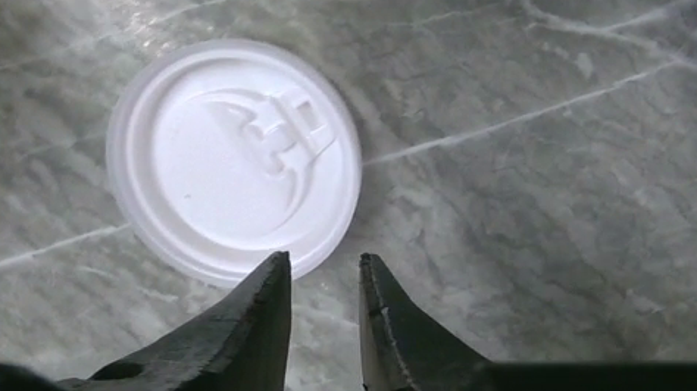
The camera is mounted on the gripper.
need to line the fingers up with the white lid at <234, 147>, which way, left or right? -> left
What's the approach distance from the fingertips to the white lid at <234, 147>? I need it in cm. -> ~7.0 centimetres
